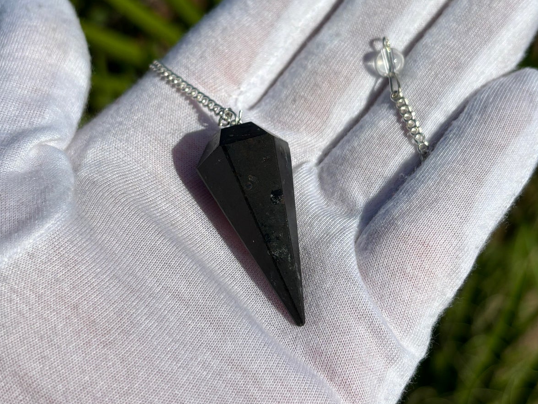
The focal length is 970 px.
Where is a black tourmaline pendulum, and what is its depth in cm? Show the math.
Pixel: (254, 193)
Endpoints: (156, 61), (304, 322)
Apparent span = sqrt((304 - 156)^2 + (322 - 61)^2) = 300 px
Physical span ≈ 6.1 cm
Depth = focal length * physical span / apparent span = 970 * 6.1 / 300 = 19.7 cm
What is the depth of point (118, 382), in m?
0.180
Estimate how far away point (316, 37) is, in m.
0.225
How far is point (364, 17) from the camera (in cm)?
22.4
